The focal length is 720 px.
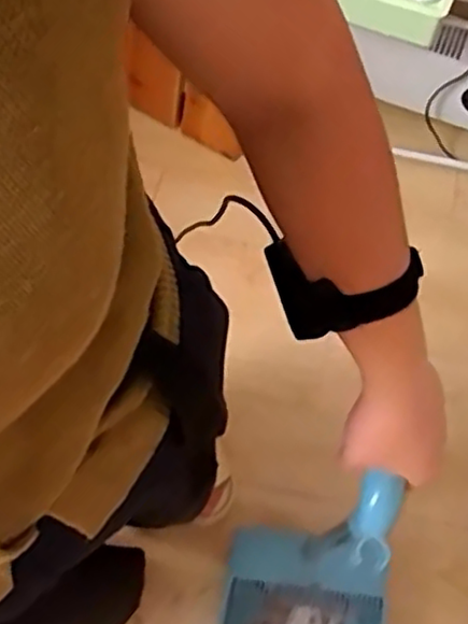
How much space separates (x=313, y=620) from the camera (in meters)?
1.19

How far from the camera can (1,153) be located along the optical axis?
19.7 cm

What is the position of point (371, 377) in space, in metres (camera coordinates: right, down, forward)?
(0.086, 0.040, 0.446)

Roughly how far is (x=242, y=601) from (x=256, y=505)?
15.5 cm

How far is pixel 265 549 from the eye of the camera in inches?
44.80

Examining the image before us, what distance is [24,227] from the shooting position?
0.21 metres

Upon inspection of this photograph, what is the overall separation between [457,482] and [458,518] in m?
0.06

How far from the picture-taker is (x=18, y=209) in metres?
0.20

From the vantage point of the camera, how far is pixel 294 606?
3.916ft

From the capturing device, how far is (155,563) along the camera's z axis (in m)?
1.23

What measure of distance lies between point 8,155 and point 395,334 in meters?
0.28

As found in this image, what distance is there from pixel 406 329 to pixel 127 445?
0.564ft

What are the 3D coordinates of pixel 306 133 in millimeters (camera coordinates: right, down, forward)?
(35, -86, 340)

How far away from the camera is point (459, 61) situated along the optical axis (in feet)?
4.25

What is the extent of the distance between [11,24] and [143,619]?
116.1cm

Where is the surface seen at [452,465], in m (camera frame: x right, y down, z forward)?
(0.391, 0.272, 1.283)

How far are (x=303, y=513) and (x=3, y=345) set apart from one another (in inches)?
44.47

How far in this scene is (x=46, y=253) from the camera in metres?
0.21
